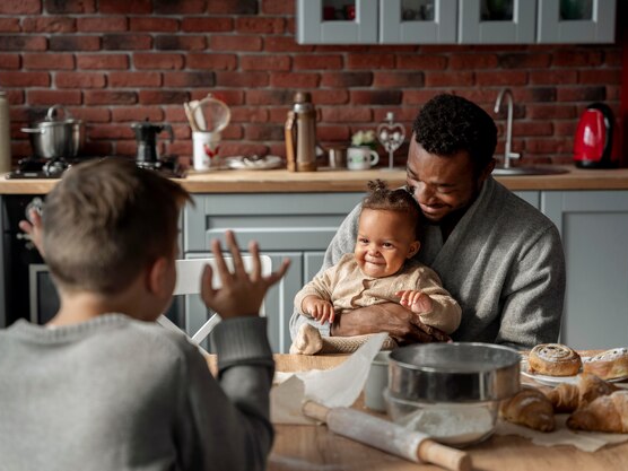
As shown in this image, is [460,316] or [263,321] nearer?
[263,321]

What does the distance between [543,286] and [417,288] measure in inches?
10.9

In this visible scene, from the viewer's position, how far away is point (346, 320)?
2.31 m

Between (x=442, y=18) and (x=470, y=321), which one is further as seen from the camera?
(x=442, y=18)

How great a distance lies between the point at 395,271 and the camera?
2346 mm

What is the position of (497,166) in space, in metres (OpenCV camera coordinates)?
(0.76, -0.28, 4.31)

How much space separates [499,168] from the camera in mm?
4167

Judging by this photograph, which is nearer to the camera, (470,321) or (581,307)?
(470,321)

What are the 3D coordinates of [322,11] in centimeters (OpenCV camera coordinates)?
(3, -87, 407)

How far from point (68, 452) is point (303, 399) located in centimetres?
58

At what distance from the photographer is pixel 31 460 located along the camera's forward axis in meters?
1.26

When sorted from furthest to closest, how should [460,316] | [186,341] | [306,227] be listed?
1. [306,227]
2. [460,316]
3. [186,341]

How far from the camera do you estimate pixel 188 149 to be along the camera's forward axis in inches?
174

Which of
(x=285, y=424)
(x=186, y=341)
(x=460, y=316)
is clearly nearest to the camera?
(x=186, y=341)

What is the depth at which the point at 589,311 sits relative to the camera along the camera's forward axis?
3.97m

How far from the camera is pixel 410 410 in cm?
154

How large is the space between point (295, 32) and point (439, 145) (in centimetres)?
219

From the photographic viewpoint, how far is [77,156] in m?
4.21

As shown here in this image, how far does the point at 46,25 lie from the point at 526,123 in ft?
6.76

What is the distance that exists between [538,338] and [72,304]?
1.27 meters

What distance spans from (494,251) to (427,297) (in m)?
0.26

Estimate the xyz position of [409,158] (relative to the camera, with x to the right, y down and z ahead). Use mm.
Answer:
(218, -175, 2384)

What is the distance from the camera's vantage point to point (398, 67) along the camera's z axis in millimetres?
4430
